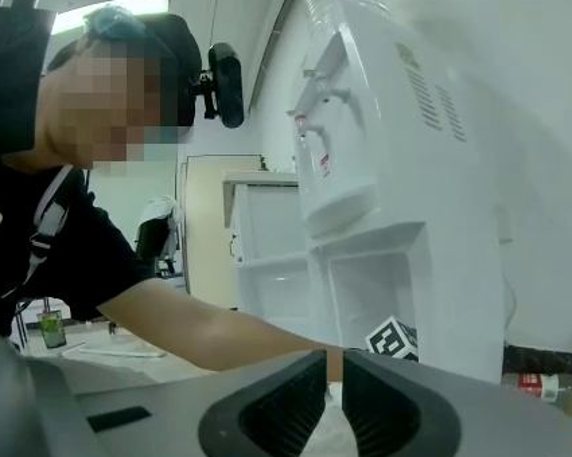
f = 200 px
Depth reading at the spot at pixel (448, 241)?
20.5 cm

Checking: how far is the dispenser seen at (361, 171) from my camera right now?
29.0 cm

